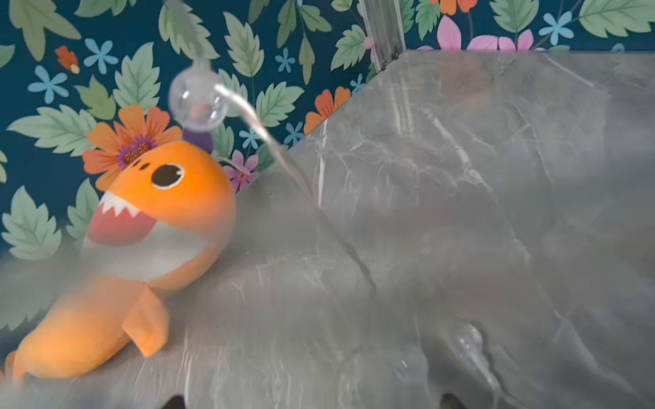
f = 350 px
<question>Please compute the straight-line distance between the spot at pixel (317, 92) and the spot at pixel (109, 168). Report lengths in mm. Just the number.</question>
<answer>288</answer>
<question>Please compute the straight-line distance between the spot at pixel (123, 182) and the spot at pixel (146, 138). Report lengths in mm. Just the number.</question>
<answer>144</answer>
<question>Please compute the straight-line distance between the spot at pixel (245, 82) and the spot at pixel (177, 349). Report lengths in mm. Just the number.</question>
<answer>305</answer>
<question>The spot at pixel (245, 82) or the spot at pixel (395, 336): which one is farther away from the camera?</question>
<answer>spot at pixel (245, 82)</answer>
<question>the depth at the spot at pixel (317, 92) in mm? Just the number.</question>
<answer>511</answer>
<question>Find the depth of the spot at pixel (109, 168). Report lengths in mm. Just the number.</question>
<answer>362</answer>
